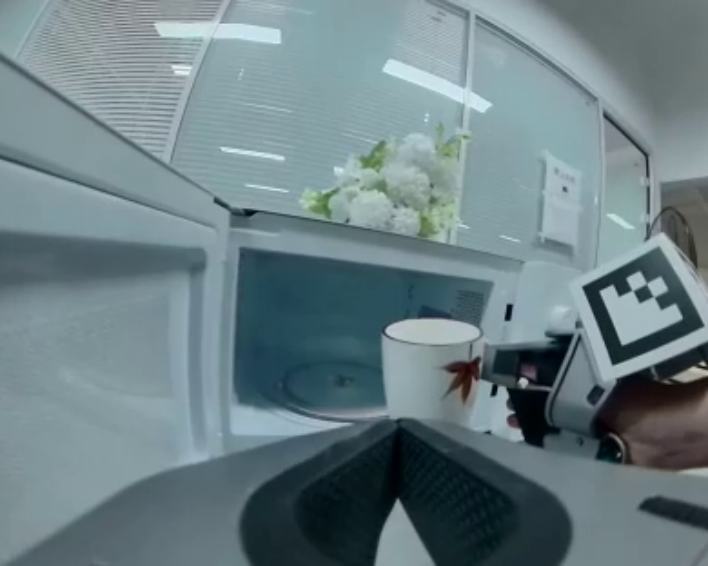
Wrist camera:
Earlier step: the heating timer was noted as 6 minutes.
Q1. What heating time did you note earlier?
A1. 6 minutes

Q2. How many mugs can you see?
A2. One mug

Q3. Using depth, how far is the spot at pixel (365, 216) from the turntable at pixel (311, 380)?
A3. 10 inches

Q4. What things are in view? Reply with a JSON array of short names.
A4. ["microwave", "mug", "flowers", "square black-and-white marker", "gripper", "glass partition", "window blinds", "paper sign"]

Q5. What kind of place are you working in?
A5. You are in an indoor, office-like room with glass partitions and blinds.

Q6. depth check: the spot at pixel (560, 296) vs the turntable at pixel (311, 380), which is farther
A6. the turntable at pixel (311, 380)

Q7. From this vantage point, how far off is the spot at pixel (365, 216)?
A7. 10 inches

